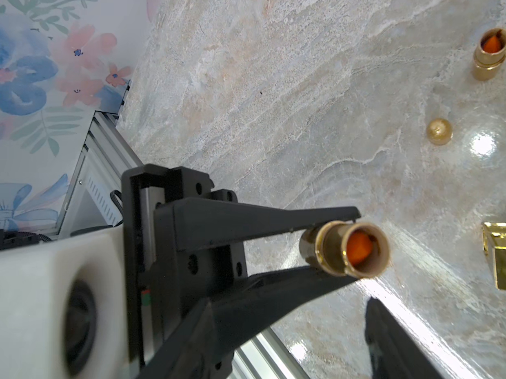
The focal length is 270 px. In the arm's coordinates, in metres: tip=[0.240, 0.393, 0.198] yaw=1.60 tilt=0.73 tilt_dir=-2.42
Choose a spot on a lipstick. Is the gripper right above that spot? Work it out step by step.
Lipstick: pixel (345, 252)
Going straight down, the gripper lands at: (312, 297)
Error right in the picture ~ 0.018 m
Error up in the picture ~ 0.021 m
Picture right, in the arm's axes = (cos(yaw), sin(yaw)) = (cos(1.60), sin(1.60)) = (-0.029, 1.000)
Picture up, in the arm's axes = (-sin(yaw), cos(yaw)) = (-1.000, -0.029)
Move = error right * picture right + error up * picture up = 0.018 * (-0.029, 1.000) + 0.021 * (-1.000, -0.029) = (-0.022, 0.017) m
New position = tip + move = (0.240, 0.393) + (-0.022, 0.017) = (0.218, 0.410) m
Distance to move = sqrt((-0.022)**2 + 0.017**2) = 0.028 m
Lined up (within 0.02 m)? 0.028 >= 0.02, so no
